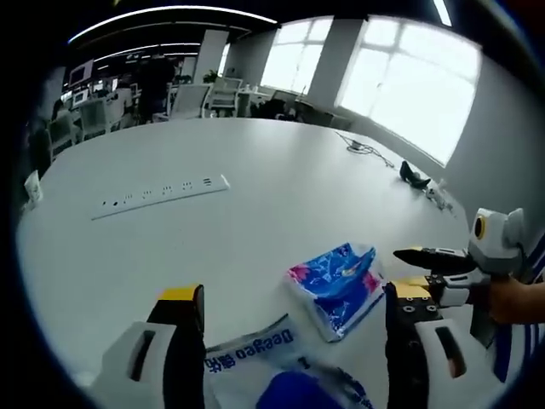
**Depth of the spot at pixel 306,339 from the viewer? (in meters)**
0.161 meters, roughly.

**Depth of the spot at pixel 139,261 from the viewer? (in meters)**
0.167 meters, roughly.

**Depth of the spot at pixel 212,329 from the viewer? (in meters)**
0.145 meters, roughly.

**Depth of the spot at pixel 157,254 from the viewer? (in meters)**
0.186 meters, roughly.

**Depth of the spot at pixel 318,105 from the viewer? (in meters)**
2.508 meters, roughly.

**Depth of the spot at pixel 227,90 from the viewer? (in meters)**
2.359 meters, roughly.

